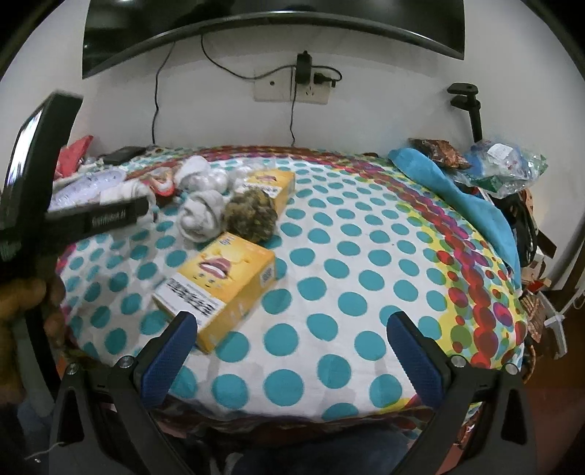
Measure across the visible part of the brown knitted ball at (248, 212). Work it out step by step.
Actual size ≈ 4.9 cm
Edge pixels: (227, 204), (275, 223)
Apparent size = √((275 - 227)² + (223 - 204)²) = 52 px
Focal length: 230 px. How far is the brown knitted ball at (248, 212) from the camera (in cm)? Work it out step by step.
Distance = focal length · actual size / apparent size = 230 · 4.9 / 52 = 21.7 cm
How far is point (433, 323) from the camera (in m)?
0.16
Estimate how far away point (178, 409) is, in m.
0.10
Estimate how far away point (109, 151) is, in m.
0.52
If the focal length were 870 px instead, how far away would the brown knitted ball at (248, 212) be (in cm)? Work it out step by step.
Distance = focal length · actual size / apparent size = 870 · 4.9 / 52 = 82.0 cm
